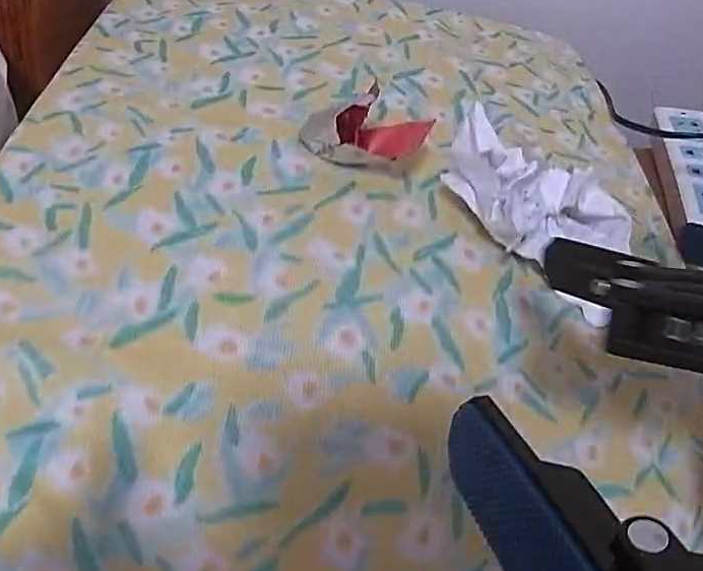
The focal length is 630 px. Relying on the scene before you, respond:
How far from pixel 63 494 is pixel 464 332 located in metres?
0.173

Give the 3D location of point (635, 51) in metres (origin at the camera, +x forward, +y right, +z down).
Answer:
(0.552, 0.297, -0.220)

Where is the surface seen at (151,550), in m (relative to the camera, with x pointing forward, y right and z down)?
(0.177, -0.058, 0.084)

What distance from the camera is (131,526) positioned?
179mm

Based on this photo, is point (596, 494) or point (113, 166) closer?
point (596, 494)

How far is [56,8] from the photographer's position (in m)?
0.360

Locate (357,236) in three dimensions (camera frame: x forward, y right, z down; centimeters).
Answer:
(29.3, 0.3, -2.3)

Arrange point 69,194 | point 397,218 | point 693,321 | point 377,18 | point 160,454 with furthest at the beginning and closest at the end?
point 377,18 > point 397,218 > point 69,194 > point 160,454 > point 693,321

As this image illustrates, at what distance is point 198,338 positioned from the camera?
0.768 feet

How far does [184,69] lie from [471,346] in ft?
0.769

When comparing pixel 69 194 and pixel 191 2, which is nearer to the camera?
pixel 69 194

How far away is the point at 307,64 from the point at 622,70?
365mm

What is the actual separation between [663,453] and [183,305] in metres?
0.221

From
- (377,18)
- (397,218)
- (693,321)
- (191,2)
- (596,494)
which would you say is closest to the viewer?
(596,494)

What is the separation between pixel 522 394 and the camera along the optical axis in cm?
25.4

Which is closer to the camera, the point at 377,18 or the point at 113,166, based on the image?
the point at 113,166

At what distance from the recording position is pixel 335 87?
1.226 feet

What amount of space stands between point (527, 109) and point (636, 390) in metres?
0.218

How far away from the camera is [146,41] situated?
0.364m

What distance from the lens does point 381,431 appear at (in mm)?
228

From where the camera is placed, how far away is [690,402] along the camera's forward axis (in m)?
0.272

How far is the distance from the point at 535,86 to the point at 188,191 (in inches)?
11.20

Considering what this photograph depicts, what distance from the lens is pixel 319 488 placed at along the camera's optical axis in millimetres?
207
